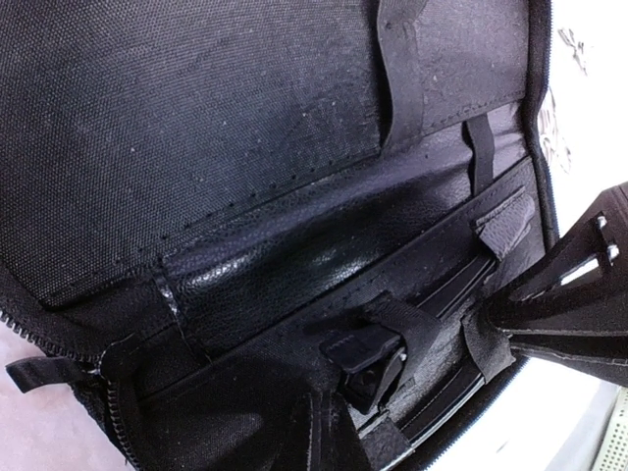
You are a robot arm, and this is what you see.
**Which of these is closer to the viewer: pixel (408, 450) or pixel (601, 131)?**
Pixel (408, 450)

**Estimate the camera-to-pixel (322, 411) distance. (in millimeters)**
83 millimeters

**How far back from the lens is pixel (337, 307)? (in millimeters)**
97 millimeters

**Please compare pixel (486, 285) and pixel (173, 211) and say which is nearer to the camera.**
Pixel (173, 211)

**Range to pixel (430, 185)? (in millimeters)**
112 millimeters

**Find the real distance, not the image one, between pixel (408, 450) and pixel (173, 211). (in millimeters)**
110 millimeters

